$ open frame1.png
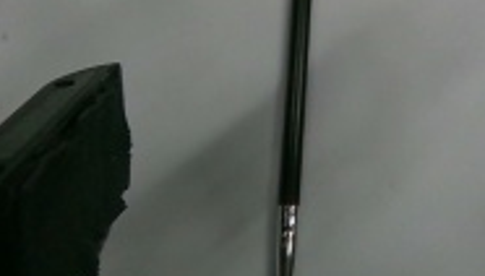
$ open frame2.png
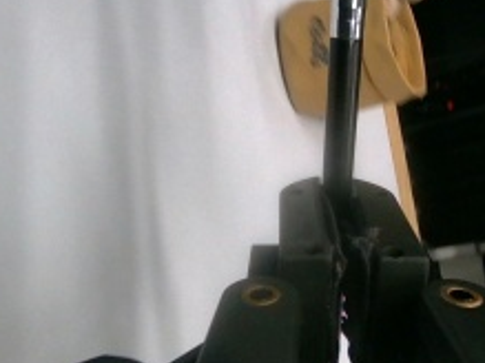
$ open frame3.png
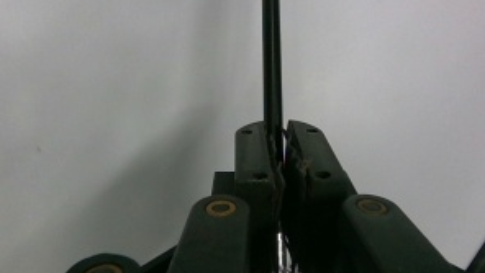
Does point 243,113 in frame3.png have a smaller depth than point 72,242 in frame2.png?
Yes.

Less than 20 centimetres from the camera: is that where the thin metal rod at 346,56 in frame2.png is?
Yes.

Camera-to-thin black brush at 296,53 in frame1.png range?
16.9 centimetres.

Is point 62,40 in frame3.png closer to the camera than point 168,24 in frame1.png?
Yes.

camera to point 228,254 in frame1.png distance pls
16.8 centimetres.

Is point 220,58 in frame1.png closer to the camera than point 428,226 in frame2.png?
Yes.

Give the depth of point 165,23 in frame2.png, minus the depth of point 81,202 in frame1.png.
16.0 centimetres.

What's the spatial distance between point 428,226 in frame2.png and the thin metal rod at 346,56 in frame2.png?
229.2 centimetres.

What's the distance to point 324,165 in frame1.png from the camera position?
17.0 centimetres.

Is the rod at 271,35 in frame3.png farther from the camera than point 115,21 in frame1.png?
No.

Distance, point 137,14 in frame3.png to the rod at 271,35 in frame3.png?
7.3 centimetres.

